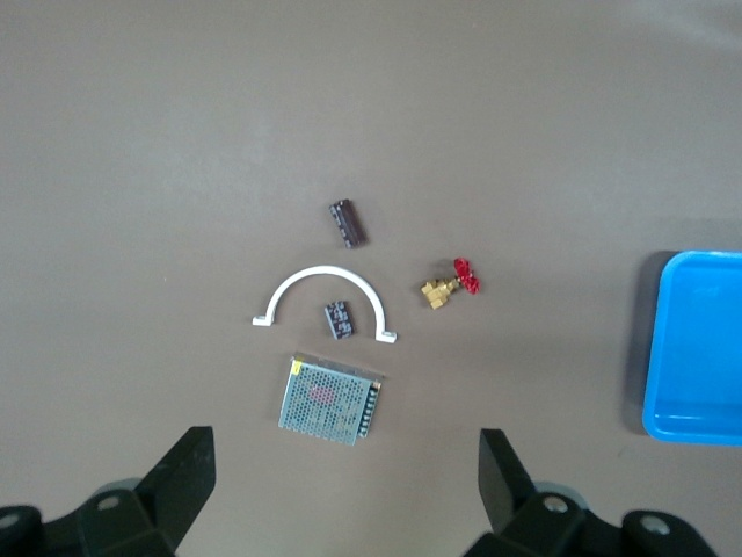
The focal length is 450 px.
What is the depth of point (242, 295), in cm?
64.1
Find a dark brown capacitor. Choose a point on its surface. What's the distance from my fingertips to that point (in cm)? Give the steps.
Where the fingertips would meet: at (346, 453), depth ≈ 16.4 cm
Dark brown capacitor: at (347, 223), depth ≈ 60.0 cm
Ahead = object depth − fingertip depth = 60.0 − 16.4 = 43.6 cm
Right of the fingertips ≈ -2.6 cm
Down from the fingertips ≈ -14.2 cm
Distance = √(ahead² + right² + down²) = √(43.6² + (-2.6)² + (-14.2)²) = 45.9 cm
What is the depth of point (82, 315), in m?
0.654
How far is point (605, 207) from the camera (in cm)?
60.5
